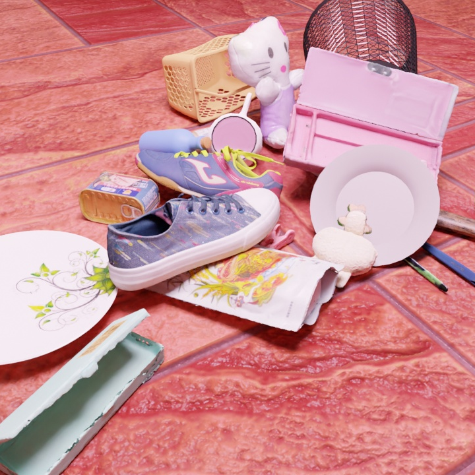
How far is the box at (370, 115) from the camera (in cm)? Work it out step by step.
Opposite edges: (293, 108), (442, 148)
Physical span across the line of sight ~ 22.6 cm
Span in pixels = sqrt((442 - 293)**2 + (148 - 108)**2) = 154 px
Focal length ~ 610 px
Depth = focal length * physical span / span in pixels = 610 * 22.6 / 154 = 89.5 cm
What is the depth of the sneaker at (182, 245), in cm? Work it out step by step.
Opposite edges: (108, 265), (279, 201)
Physical span across the line of sight ~ 22.1 cm
Span in pixels = sqrt((279 - 108)**2 + (265 - 201)**2) = 183 px
Depth = focal length * physical span / span in pixels = 610 * 22.1 / 183 = 73.7 cm
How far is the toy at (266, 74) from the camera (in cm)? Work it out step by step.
Opposite edges: (234, 36), (284, 146)
Physical span across the line of sight ~ 20.7 cm
Span in pixels = sqrt((284 - 234)**2 + (146 - 36)**2) = 121 px
Depth = focal length * physical span / span in pixels = 610 * 20.7 / 121 = 104.4 cm
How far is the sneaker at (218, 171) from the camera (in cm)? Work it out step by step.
Opposite edges: (143, 172), (278, 172)
Physical span across the line of sight ~ 19.7 cm
Span in pixels = 278 - 143 = 135 px
Depth = focal length * physical span / span in pixels = 610 * 19.7 / 135 = 89.0 cm
